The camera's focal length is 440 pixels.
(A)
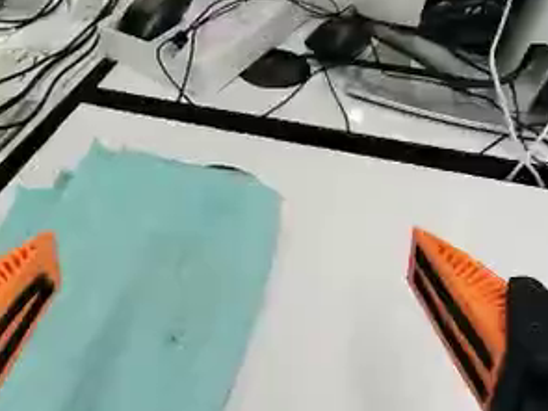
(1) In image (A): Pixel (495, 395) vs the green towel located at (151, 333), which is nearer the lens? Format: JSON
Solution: {"estimate": "pixel (495, 395)"}
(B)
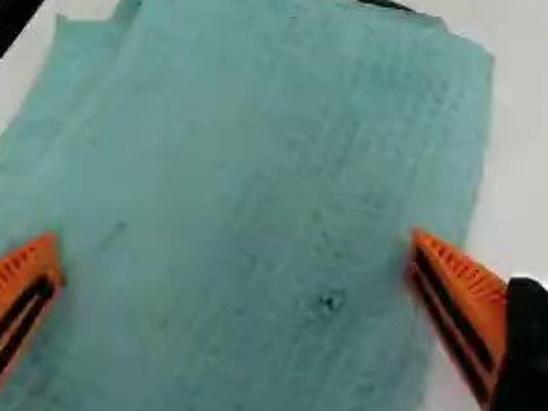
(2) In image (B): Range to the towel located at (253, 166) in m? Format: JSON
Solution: {"estimate_m": 0.195}
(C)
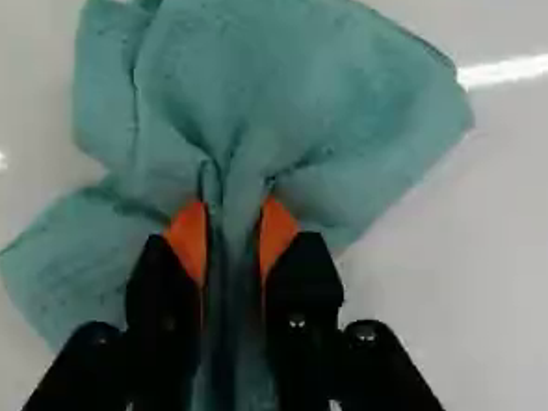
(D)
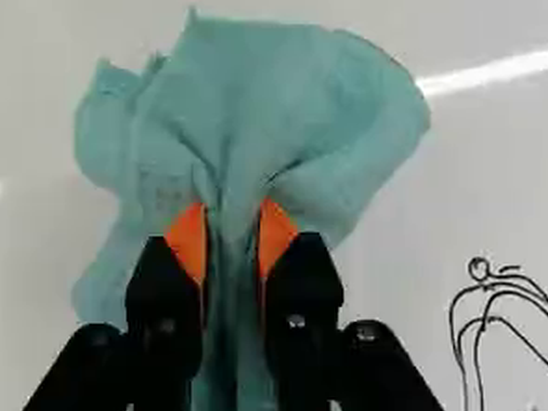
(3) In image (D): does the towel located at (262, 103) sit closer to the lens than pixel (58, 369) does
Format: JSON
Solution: {"estimate": false}
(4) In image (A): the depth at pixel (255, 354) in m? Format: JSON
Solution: {"estimate_m": 0.304}
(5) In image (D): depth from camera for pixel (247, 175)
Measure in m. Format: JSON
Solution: {"estimate_m": 0.169}
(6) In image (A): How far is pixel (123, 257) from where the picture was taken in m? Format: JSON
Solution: {"estimate_m": 0.324}
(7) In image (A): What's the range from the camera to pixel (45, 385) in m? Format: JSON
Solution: {"estimate_m": 0.267}
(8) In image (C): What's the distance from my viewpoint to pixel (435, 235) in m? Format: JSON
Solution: {"estimate_m": 0.226}
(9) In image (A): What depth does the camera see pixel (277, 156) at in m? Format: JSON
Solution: {"estimate_m": 0.426}
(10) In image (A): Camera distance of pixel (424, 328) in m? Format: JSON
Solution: {"estimate_m": 0.328}
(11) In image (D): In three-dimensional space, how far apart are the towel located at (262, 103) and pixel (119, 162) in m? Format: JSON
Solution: {"estimate_m": 0.065}
